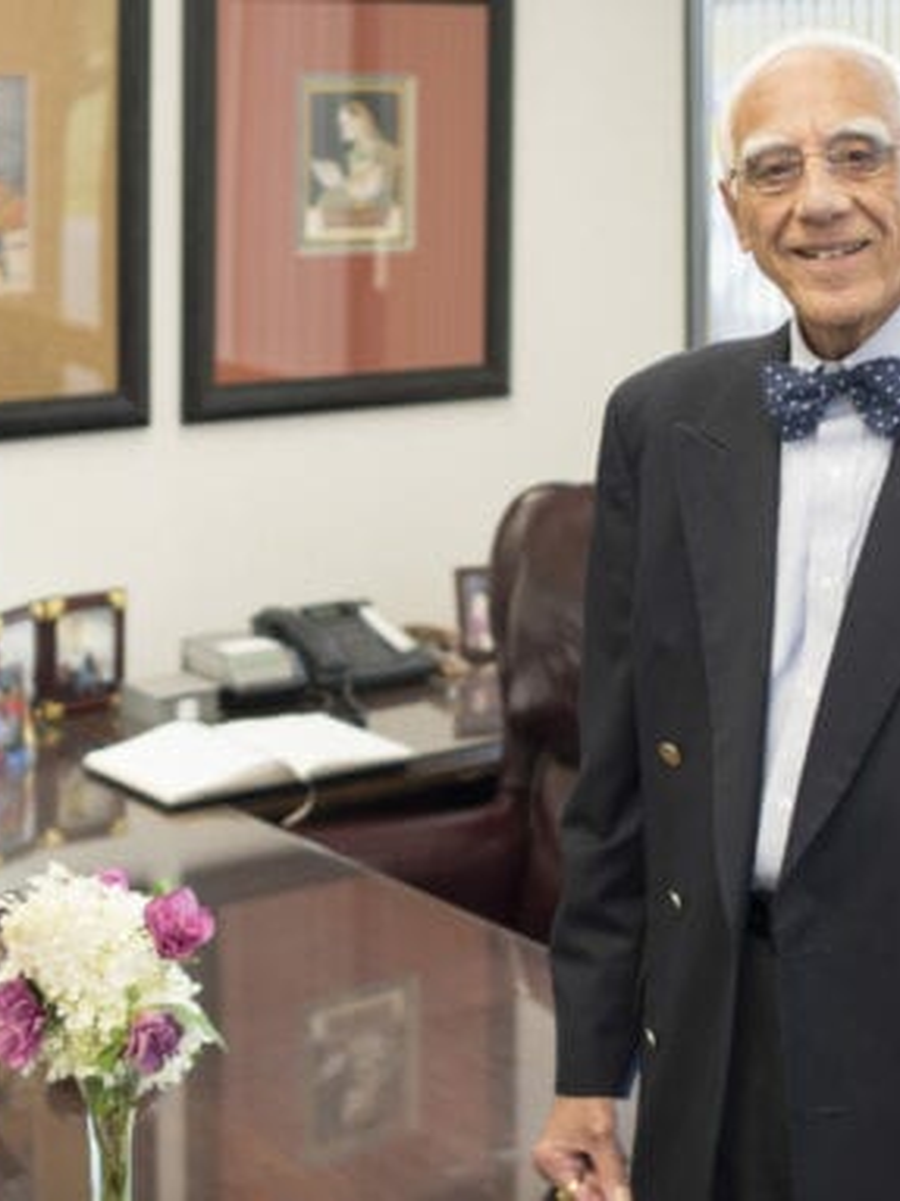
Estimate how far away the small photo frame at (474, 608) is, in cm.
478.1
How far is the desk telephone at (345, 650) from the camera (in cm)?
462.5
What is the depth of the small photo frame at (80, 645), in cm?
441.4
